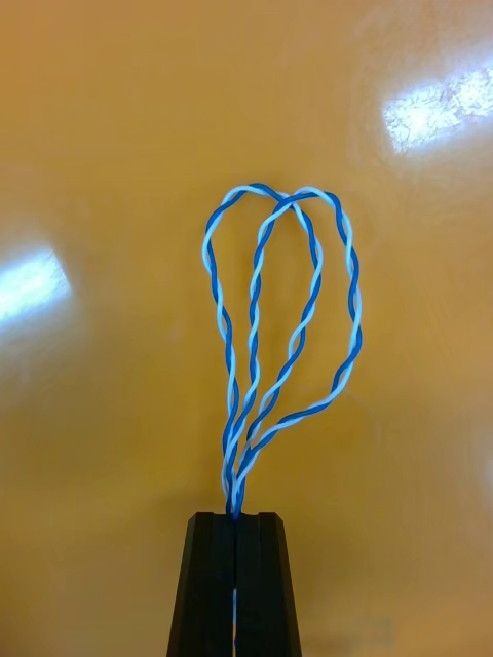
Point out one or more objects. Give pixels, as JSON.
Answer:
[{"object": "blue-and-white twisted cable", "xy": [277, 330]}]

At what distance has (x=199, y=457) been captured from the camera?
0.372 feet

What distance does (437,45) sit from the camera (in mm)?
90

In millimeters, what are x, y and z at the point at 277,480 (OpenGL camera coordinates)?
(11, -43, -114)

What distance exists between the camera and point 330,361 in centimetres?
10.7

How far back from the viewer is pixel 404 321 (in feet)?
0.340

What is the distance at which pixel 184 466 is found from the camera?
114 millimetres

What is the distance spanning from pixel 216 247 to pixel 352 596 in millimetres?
111

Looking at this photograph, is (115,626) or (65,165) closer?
(65,165)

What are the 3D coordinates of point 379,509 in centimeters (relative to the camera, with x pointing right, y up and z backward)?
(4.1, -5.2, -11.5)

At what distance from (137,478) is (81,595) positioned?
46 mm

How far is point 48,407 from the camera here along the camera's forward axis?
0.366 ft

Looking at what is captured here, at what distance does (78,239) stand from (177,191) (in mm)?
28

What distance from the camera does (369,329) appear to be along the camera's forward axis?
0.104 metres

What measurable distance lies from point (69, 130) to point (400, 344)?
0.098 m

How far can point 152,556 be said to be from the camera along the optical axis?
12.1 centimetres

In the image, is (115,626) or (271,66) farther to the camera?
(115,626)
